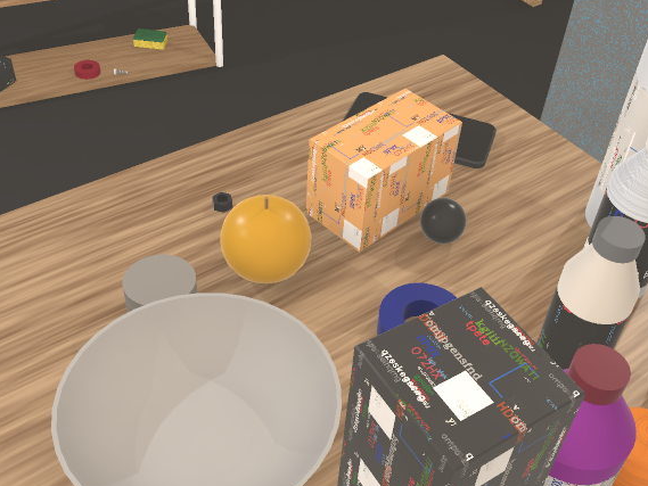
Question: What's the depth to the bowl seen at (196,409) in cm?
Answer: 56.2cm.

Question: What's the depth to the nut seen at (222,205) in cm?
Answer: 70.5cm.

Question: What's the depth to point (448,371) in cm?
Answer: 34.3cm.

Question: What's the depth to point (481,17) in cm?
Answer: 267.3cm.

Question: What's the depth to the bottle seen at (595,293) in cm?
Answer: 51.1cm.

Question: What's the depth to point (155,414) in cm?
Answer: 55.7cm.

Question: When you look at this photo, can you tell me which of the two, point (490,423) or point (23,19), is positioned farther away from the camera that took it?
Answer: Point (23,19).

